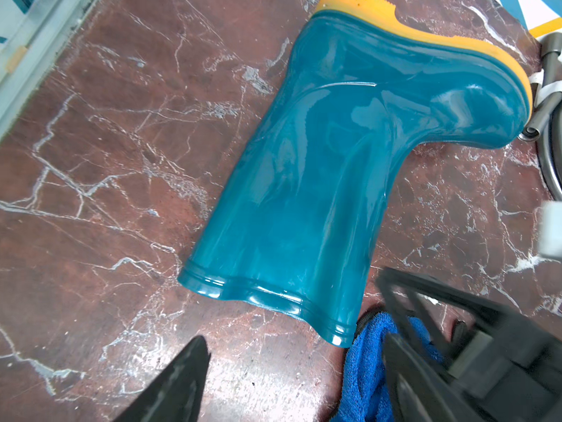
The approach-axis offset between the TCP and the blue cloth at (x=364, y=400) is 6.0 cm.
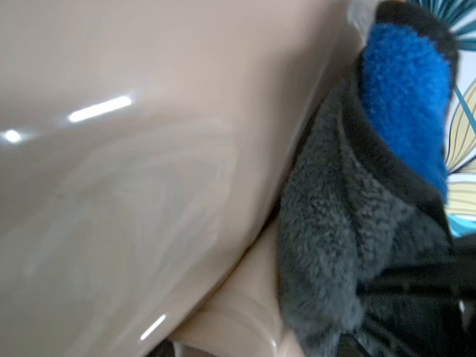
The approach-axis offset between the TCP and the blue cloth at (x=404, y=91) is 3.3 cm.
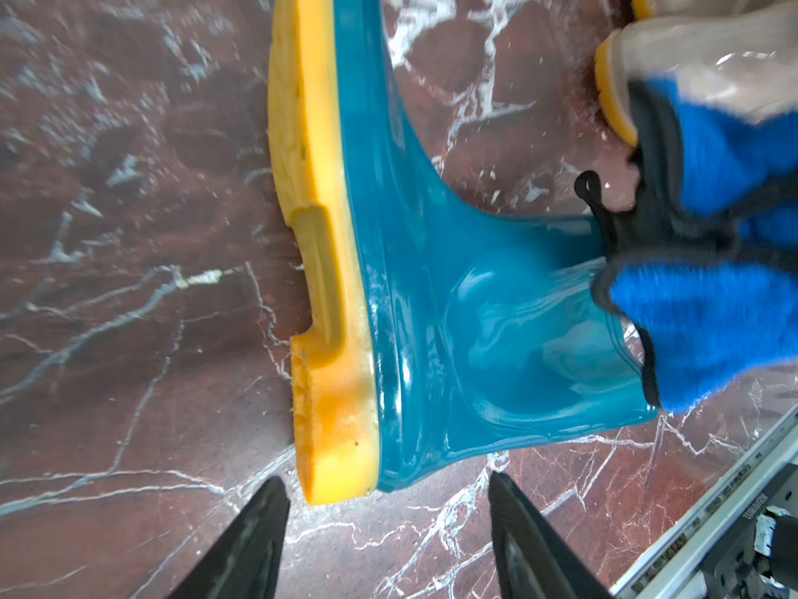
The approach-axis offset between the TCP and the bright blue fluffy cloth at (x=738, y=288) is 6.4 cm.
